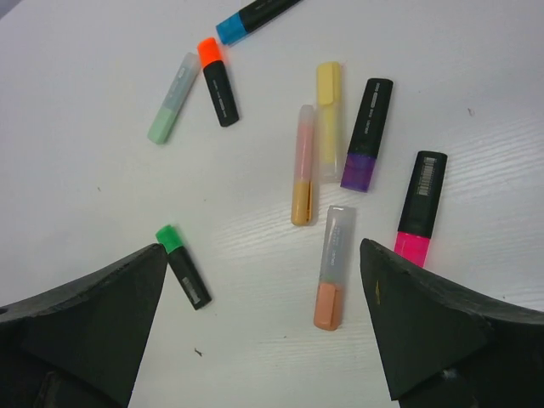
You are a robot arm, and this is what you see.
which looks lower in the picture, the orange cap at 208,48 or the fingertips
the fingertips
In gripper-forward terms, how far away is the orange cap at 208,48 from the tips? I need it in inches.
12.0 inches
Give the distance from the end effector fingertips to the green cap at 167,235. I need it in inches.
11.0 inches
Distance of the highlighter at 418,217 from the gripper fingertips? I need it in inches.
7.2 inches
